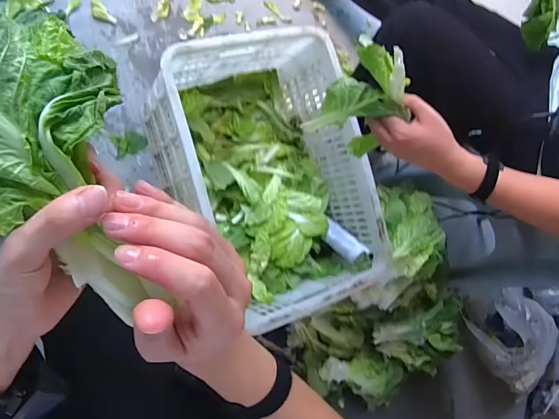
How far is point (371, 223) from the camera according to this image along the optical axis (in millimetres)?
840

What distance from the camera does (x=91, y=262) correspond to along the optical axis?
22.7cm

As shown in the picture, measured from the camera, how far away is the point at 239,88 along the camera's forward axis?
970mm

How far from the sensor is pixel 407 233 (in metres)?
0.876

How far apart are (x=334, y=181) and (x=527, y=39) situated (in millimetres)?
536

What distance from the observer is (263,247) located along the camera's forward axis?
0.848 metres

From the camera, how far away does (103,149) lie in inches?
35.07

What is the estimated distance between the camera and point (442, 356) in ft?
3.410

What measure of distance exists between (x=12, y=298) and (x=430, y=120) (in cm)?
52.0

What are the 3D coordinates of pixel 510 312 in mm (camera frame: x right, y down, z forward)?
(769, 329, 1195)

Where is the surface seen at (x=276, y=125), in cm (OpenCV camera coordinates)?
(-0.4, -19.7, 97.9)

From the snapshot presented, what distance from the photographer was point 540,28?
657mm

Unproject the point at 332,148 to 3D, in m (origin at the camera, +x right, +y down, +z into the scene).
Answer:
(0.117, -0.132, 0.910)

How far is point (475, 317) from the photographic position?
126.9 cm

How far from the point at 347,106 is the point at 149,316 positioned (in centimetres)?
45.3
